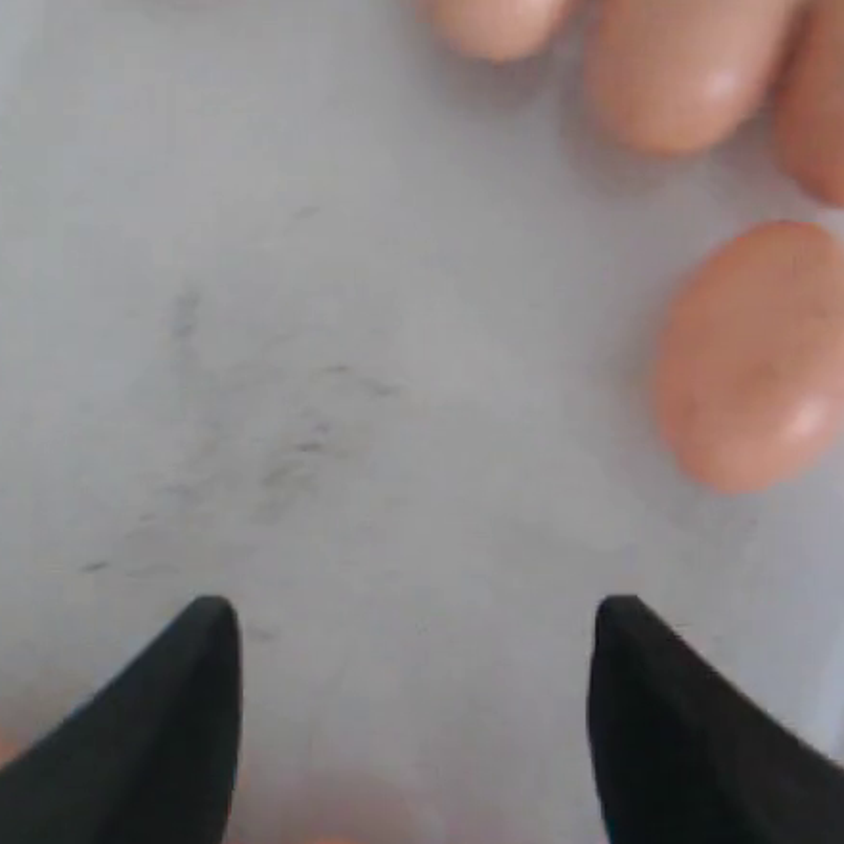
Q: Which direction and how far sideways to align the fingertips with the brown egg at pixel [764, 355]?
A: 6.7 cm to the right
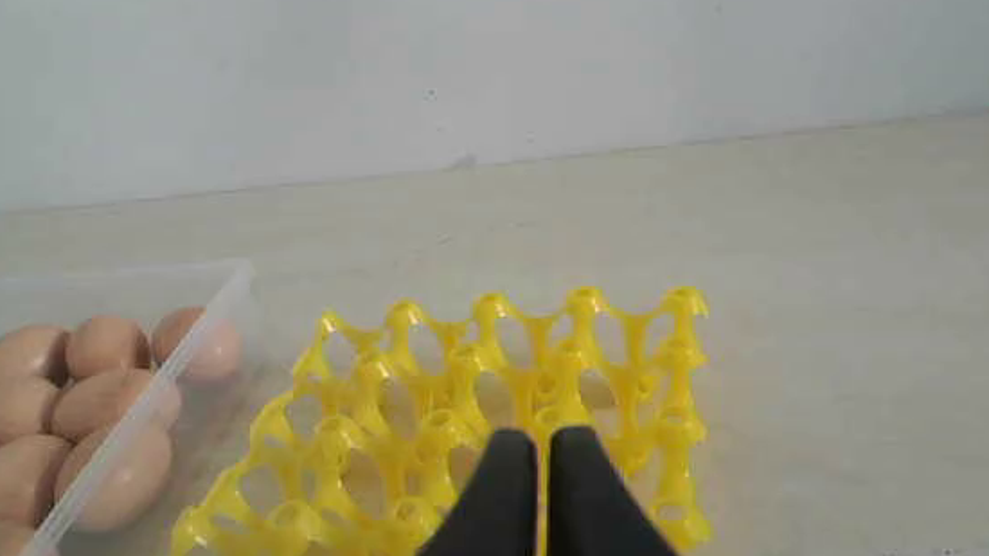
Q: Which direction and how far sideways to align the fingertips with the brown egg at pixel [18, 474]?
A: 23.3 cm to the left
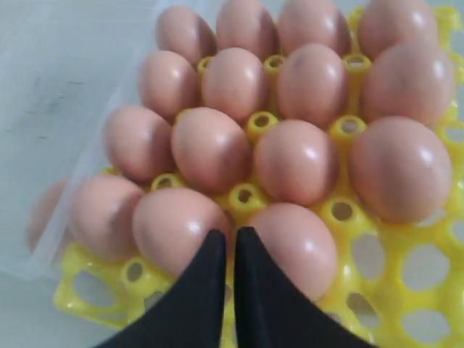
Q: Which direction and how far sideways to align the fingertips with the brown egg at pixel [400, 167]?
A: 5.9 cm to the right
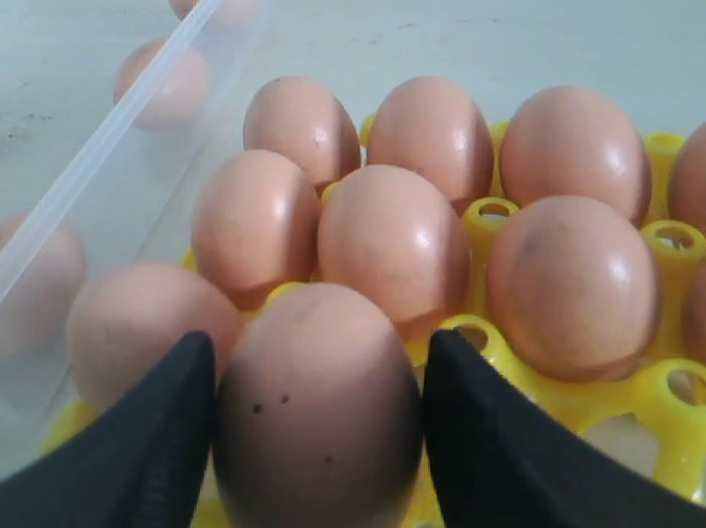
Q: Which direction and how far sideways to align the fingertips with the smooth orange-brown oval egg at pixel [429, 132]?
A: 3.4 cm to the right
